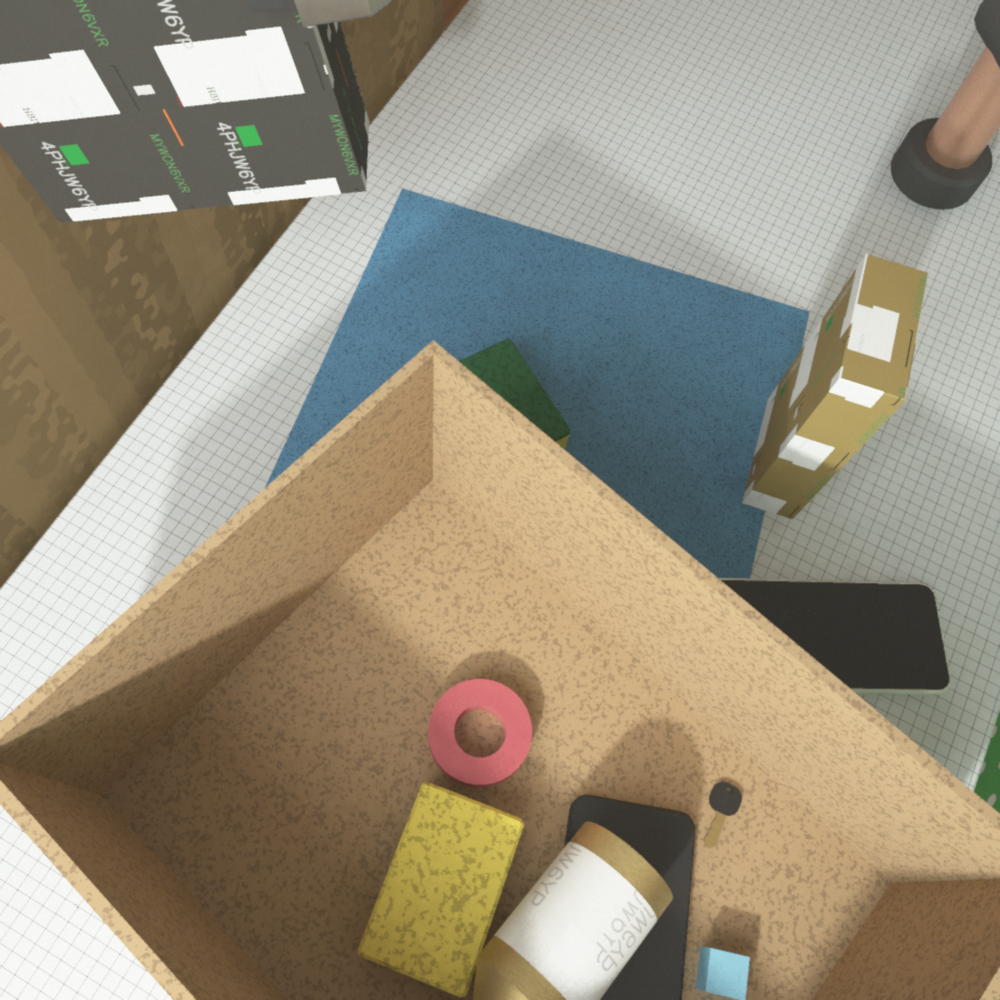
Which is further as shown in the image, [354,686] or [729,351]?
[729,351]

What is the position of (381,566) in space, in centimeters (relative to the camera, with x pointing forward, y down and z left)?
(64.2, 4.5, 7.9)

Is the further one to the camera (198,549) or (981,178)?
(981,178)

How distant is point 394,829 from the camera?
1.897 feet

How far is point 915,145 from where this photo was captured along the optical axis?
2.547 feet

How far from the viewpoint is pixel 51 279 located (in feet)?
2.656

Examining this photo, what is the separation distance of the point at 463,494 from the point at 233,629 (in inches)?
6.88

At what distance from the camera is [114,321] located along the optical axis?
0.921m

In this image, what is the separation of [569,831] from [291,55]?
460 mm

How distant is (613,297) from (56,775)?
500 mm

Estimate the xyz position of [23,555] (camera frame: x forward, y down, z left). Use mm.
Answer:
(970, 56, 483)

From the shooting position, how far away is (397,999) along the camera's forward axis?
54.3 centimetres

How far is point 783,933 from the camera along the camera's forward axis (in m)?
0.570

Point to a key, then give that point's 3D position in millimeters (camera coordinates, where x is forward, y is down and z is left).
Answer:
(721, 809), at (592, 191, -137)

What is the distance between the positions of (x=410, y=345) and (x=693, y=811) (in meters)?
0.379

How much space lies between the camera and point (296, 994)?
1.775 ft

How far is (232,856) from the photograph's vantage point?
56.7cm

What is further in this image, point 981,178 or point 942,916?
point 981,178
